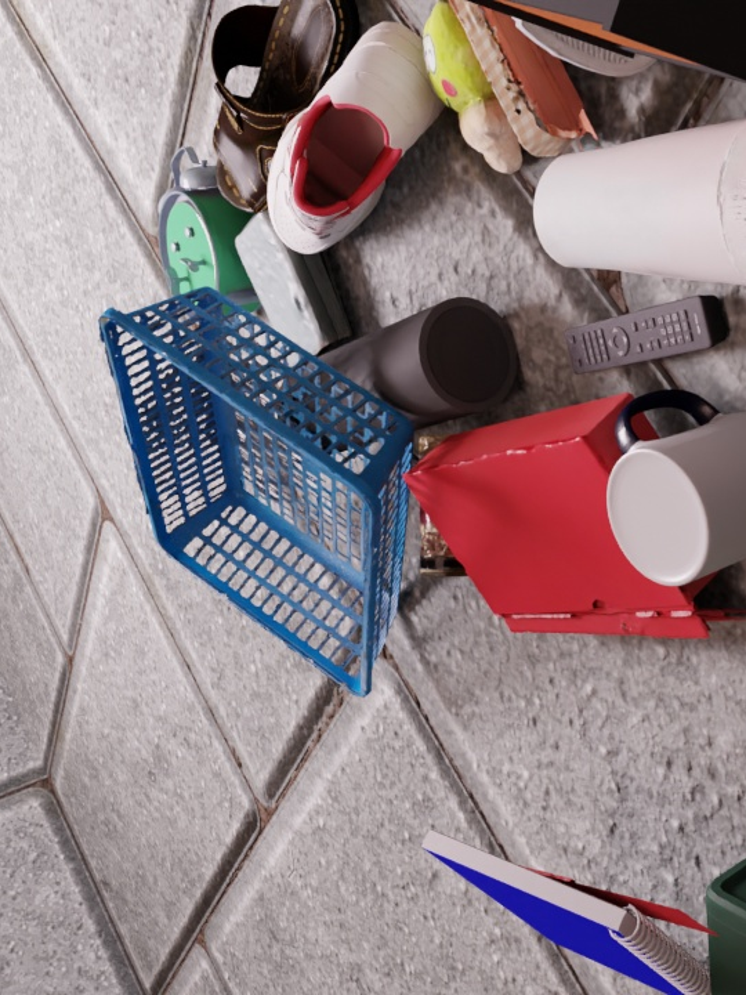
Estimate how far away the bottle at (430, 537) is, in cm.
95.5
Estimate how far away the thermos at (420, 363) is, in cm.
98.7
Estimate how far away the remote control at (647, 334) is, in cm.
79.0
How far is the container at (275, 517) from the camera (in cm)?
103.7
